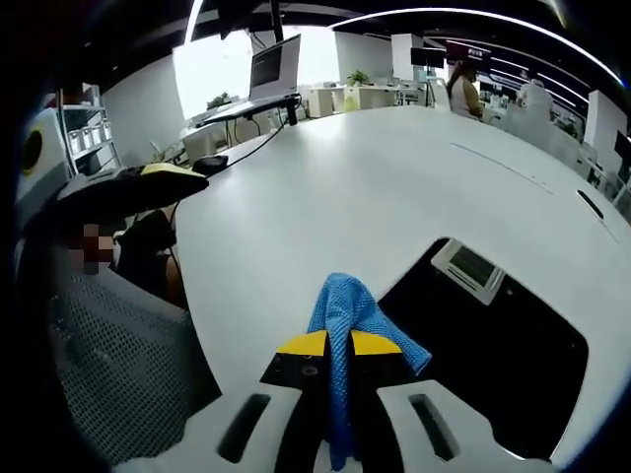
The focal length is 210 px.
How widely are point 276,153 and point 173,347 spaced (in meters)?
0.407

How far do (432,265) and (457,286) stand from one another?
29 millimetres

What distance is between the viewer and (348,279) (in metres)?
0.128

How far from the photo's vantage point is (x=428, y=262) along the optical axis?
162 mm

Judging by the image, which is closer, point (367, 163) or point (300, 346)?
point (300, 346)

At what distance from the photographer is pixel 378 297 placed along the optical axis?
0.149m

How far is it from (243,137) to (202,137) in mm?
696

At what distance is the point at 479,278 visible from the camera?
0.462 feet

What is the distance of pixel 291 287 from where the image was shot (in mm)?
166

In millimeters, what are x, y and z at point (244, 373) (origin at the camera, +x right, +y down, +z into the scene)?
(-57, 94, 114)

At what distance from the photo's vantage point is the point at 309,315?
0.478 ft

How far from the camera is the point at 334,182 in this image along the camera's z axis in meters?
0.283

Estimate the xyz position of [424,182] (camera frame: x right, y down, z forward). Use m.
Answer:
(0.140, -0.080, 0.265)

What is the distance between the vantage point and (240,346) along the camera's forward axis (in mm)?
130

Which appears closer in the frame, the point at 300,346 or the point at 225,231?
the point at 300,346

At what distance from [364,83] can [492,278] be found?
15.647ft

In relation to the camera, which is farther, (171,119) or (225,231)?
(171,119)

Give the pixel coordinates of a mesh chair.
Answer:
(108, 366)
